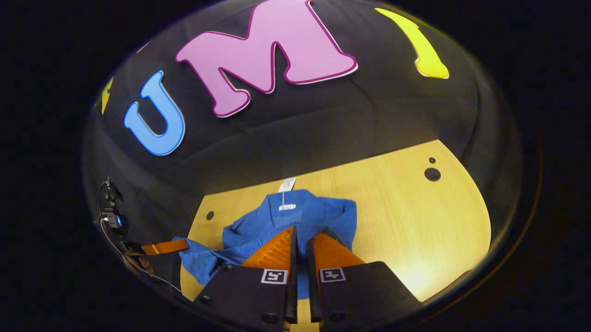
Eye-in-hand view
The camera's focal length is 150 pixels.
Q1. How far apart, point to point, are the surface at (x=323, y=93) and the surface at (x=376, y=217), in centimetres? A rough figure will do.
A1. Estimated: 35 cm.

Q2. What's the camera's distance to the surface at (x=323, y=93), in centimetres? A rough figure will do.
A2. It's about 28 cm away.

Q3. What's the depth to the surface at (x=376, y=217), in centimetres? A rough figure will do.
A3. 31 cm, roughly.

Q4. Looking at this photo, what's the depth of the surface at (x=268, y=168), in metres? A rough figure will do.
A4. I'd estimate 0.51 m.

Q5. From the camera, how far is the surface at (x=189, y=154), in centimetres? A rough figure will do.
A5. Depth: 43 cm.

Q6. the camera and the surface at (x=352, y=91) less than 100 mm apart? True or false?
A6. false

